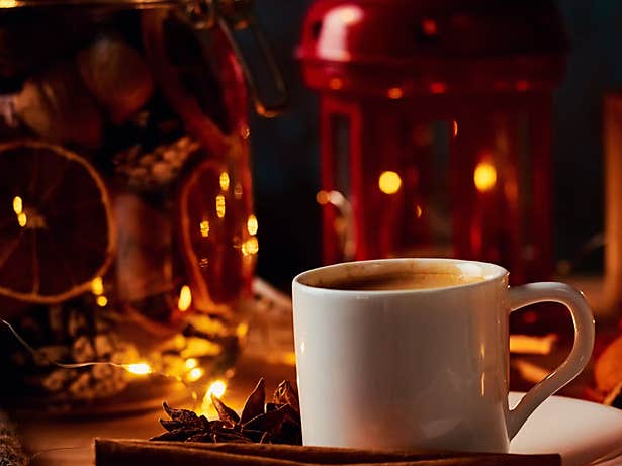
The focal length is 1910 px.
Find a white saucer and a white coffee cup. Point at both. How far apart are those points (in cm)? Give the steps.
White saucer: at (546, 430), depth ~ 53.9 cm
White coffee cup: at (419, 355), depth ~ 48.7 cm
Offset in the image plane ~ 4.2 cm
Depth offset = 53.9 - 48.7 = 5.2 cm
Distance = sqrt(offset in the image plane**2 + depth offset**2) = sqrt(4.2**2 + 5.2**2) = 6.7 cm
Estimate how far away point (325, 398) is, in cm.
49.8
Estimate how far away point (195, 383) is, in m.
0.630
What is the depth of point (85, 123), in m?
0.576
